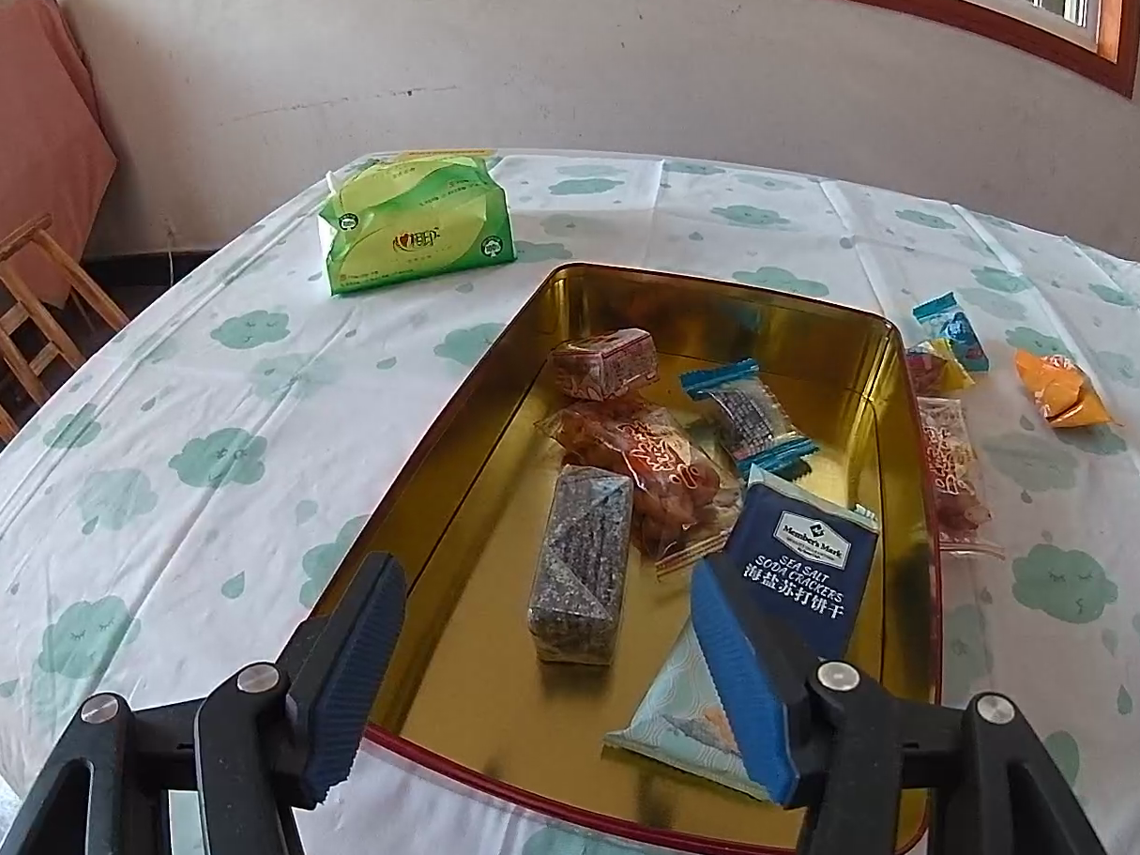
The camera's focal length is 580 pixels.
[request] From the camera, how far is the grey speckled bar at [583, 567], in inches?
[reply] 6.8 inches
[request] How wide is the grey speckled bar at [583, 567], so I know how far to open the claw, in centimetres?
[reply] 2.7 centimetres
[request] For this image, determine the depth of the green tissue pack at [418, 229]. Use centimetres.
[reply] 36.9 centimetres
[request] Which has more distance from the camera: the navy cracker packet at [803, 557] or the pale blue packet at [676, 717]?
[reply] the navy cracker packet
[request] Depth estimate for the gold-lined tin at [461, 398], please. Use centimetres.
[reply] 22.0 centimetres
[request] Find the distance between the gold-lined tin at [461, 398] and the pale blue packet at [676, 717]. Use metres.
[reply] 0.138 metres
